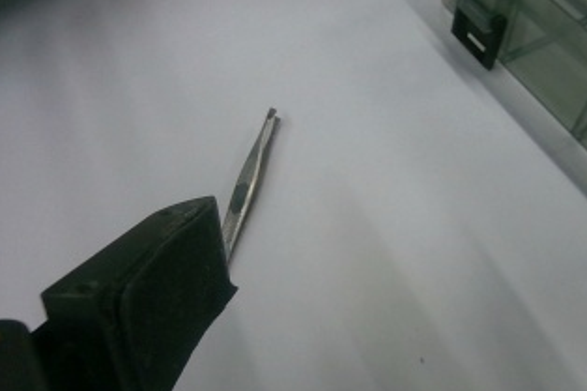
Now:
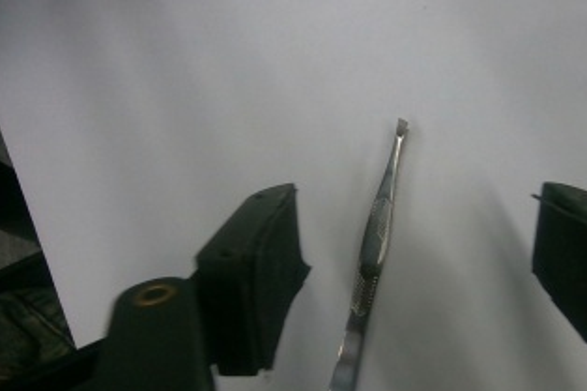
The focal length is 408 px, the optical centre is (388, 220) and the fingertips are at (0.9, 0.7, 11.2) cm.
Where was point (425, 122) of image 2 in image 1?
[292, 115]
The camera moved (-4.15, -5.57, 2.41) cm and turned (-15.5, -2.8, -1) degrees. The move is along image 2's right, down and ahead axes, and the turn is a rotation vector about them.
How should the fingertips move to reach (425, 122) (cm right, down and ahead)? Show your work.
In image 1: (292, 115)
Lens distortion: small
With the camera's turn undone = (292, 115) rotated by (15.5, 2.8, 1) degrees = (306, -15)
Disparity in y = -15 - 122 = -137 px
Pixels from centre = -15 - 220 = -235 px
Depth = (focal length · move down - pixels from centre · move ahead) / disparity = (408 · (-5.57) - (-235) · 2.41) / (-137) = (-2272.56 - (-566.35)) / (-137) = -1706.21 / (-137) = 12.5 cm
Right of the camera = (x - centre x) · depth / focal length = (425 - 388) · 12.5 / 408 = 1.1 cm
Down from the camera = (y - centre y) · depth / focal length = (122 - 220) · 12.5 / 408 = -3.0 cm
From the fingertips = (right, down, depth) - fingertips = (1.1, -3.0, 12.5) - (0.9, 0.7, 11.2) = (0.2, -3.7, 1.3) cm
Between the fingers? no
